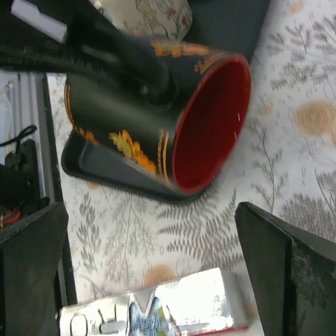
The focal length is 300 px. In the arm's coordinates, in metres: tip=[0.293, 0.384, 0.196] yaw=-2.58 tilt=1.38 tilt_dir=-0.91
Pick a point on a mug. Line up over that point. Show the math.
Mug: pixel (133, 112)
Going straight down, the gripper lands at: (242, 267)
Offset right in the picture: about -0.018 m
Offset up in the picture: about 0.071 m
Picture right, in the arm's axes = (cos(yaw), sin(yaw)) = (cos(-2.58), sin(-2.58)) = (-0.846, -0.533)
Picture up, in the arm's axes = (-sin(yaw), cos(yaw)) = (0.533, -0.846)
Move = offset right * picture right + offset up * picture up = -0.018 * (-0.846, -0.533) + 0.071 * (0.533, -0.846) = (0.053, -0.050) m
Goal = tip + move = (0.293, 0.384) + (0.053, -0.050) = (0.346, 0.334) m
Length of the move = sqrt(0.053^2 + (-0.050)^2) = 0.073 m
Lined up before the move (within 0.02 m)? 0.073 >= 0.02, so no
